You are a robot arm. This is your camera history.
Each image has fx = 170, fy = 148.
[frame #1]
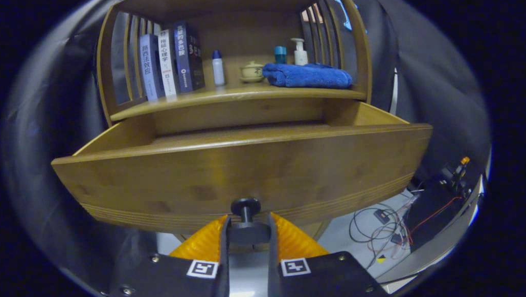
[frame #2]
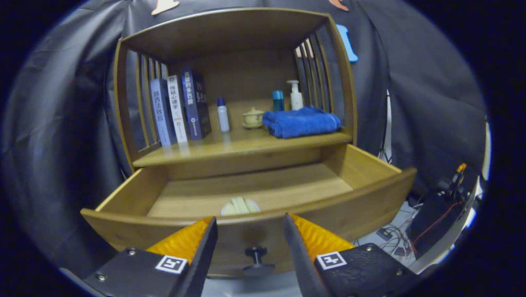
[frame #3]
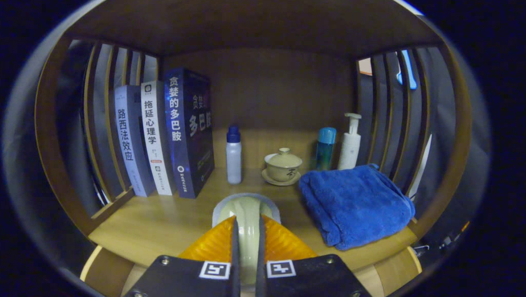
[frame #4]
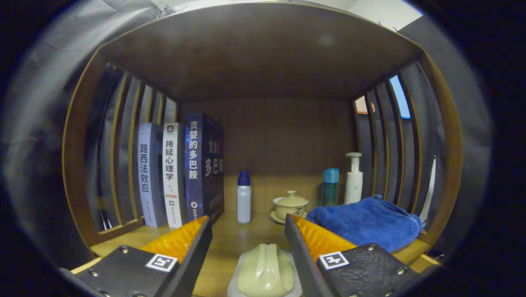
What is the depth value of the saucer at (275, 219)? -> About 34.4 cm from the camera.
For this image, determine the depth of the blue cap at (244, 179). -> The blue cap at (244, 179) sits about 36.4 cm away.
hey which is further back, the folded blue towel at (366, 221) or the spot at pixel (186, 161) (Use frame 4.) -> The farther one is the spot at pixel (186, 161).
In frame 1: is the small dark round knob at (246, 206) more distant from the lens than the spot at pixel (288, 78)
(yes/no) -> No
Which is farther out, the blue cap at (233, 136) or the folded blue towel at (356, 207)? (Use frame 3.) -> The blue cap, I'd say.
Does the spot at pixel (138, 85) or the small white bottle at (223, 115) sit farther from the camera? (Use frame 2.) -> the small white bottle at (223, 115)
